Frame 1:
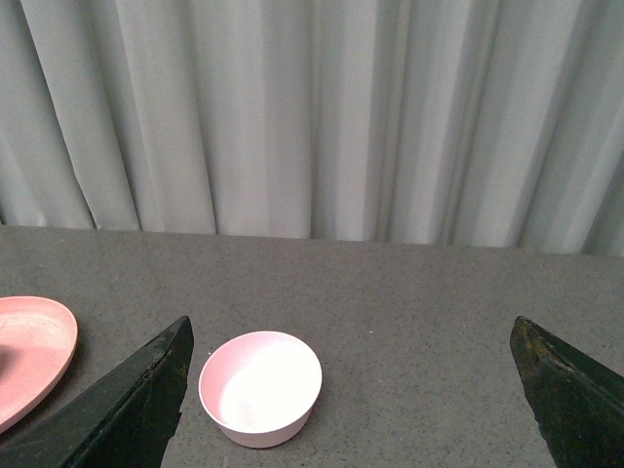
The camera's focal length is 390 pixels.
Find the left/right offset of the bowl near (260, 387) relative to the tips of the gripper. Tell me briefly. Maybe 6.6 cm to the left.
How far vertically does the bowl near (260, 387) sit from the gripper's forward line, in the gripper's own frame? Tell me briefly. Nudge it 29.0 cm down.
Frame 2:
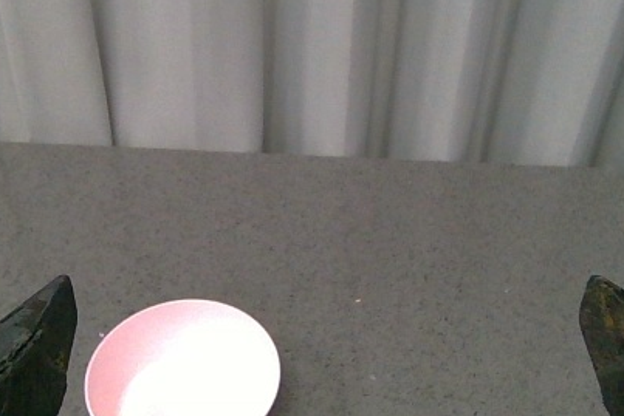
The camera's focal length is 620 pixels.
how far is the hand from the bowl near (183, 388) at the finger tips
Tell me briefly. 36.8 cm from the fingertips.
